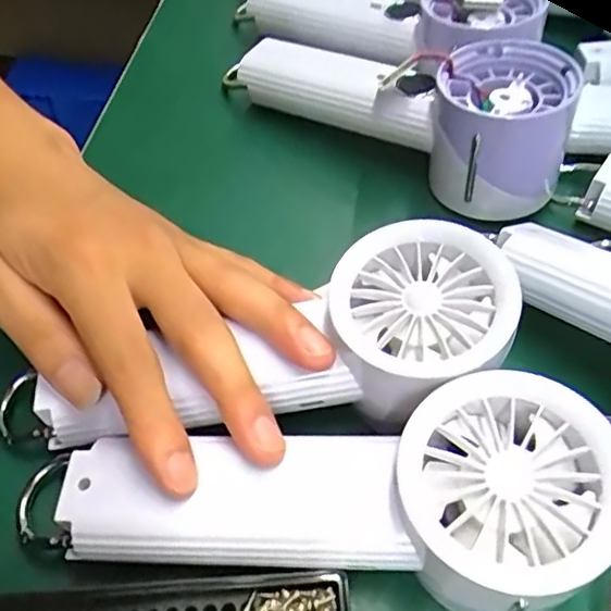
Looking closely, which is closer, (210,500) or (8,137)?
(210,500)

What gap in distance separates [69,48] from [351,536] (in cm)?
88.3

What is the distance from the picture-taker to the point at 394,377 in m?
0.195

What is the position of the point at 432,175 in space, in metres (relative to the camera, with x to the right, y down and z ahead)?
(0.064, -0.066, 0.311)

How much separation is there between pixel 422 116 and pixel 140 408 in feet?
0.621

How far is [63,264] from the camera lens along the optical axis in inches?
8.28

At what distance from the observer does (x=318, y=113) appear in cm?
33.1

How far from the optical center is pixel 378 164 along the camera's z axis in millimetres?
325

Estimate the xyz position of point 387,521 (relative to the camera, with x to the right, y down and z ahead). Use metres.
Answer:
(0.025, 0.065, 0.185)

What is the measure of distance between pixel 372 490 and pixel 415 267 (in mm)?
78

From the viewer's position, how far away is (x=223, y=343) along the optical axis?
20.9 cm

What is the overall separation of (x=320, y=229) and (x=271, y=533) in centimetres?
18.1

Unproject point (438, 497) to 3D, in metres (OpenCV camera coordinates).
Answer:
(0.039, 0.057, 0.180)

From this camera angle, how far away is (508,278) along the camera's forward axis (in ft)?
0.672

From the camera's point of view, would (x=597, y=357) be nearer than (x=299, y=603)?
No

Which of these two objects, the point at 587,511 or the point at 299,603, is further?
the point at 299,603

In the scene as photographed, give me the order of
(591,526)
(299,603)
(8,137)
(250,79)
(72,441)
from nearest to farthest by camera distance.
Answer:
1. (591,526)
2. (299,603)
3. (72,441)
4. (8,137)
5. (250,79)

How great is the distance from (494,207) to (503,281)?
0.364 feet

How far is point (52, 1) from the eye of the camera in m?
0.862

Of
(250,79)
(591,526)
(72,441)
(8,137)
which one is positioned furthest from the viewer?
(250,79)

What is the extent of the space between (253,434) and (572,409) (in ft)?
0.318

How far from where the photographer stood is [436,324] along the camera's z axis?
20.8 centimetres

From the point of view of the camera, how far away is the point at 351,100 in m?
0.309
